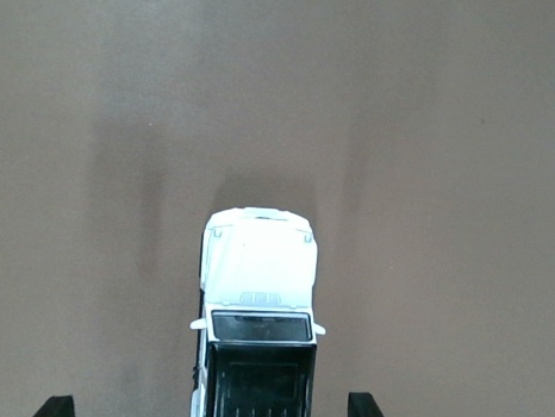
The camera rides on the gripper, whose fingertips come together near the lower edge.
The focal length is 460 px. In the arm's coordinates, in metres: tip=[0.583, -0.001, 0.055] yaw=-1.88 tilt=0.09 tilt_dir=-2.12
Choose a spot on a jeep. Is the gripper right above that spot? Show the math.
Jeep: pixel (254, 355)
Spot straight below the gripper: (213, 390)
Gap right in the picture: about 0.016 m
Gap up in the picture: about 0.012 m
Picture right, in the arm's axes = (cos(yaw), sin(yaw)) = (cos(-1.88), sin(-1.88)) = (-0.304, -0.953)
Picture up, in the arm's axes = (-sin(yaw), cos(yaw)) = (0.953, -0.304)
Move = gap right * picture right + gap up * picture up = 0.016 * (-0.304, -0.953) + 0.012 * (0.953, -0.304) = (0.007, -0.019) m
New position = tip + move = (0.583, -0.001) + (0.007, -0.019) = (0.590, -0.020) m
Distance to move = sqrt(0.007^2 + (-0.019)^2) = 0.02025 m
Lined up (within 0.02 m)? 0.02025 >= 0.02, so no
